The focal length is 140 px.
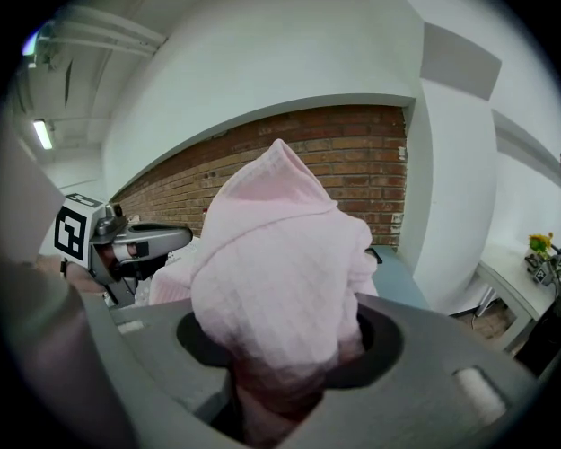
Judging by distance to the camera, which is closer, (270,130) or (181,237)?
(181,237)

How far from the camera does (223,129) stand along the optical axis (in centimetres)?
62.3

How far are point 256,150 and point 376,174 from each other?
611mm

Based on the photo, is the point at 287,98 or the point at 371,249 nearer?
the point at 287,98

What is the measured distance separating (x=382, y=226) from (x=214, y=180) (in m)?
1.012

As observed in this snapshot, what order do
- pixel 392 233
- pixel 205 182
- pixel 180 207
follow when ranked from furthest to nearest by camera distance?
pixel 180 207, pixel 205 182, pixel 392 233

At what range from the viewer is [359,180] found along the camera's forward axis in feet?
1.805

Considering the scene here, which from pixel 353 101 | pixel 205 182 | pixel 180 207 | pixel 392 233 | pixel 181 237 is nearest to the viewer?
pixel 181 237

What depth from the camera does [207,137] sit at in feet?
2.402

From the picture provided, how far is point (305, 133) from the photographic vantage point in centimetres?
56.0

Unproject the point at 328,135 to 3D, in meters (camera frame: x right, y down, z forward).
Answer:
(0.214, -0.409, 0.530)

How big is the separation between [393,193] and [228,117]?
85.5 centimetres

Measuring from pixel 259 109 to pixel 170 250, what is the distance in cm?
60.7

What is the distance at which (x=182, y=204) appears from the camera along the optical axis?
3.309 feet

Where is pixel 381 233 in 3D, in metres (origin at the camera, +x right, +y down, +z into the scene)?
(0.512, 0.051, 0.587)

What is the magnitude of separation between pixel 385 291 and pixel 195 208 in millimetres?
1227

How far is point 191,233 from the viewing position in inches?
7.50

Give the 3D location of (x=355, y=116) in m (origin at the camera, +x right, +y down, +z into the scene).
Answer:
(0.332, -0.484, 0.456)

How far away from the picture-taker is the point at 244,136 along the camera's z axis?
2.165 ft

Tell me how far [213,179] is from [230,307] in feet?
3.032

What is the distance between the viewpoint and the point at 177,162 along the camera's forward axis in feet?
2.919

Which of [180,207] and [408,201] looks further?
[180,207]

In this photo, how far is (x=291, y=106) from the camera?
45.8 cm
